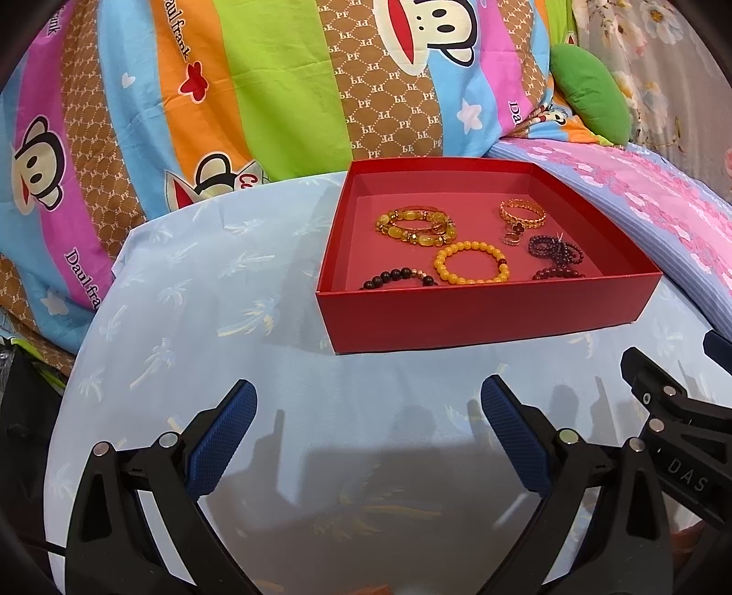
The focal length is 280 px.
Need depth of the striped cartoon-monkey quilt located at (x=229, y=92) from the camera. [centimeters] about 27.3 centimeters
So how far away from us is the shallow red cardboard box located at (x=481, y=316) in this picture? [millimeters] about 142 millimeters
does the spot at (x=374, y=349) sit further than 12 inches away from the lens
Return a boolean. false
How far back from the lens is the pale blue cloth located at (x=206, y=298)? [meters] about 0.229 meters
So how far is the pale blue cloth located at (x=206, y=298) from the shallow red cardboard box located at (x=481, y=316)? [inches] about 8.9 inches
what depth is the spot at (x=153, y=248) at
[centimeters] about 32.2 centimeters
